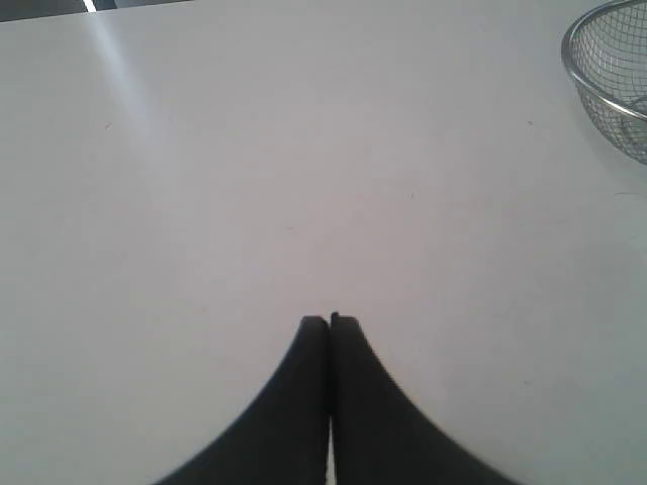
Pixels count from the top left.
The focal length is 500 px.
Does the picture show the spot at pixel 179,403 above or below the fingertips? The spot at pixel 179,403 appears below the fingertips in the picture.
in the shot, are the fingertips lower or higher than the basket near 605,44 The fingertips are lower in the shot.
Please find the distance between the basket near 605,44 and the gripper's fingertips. Measured from the fingertips, the basket near 605,44 is 378 mm away.
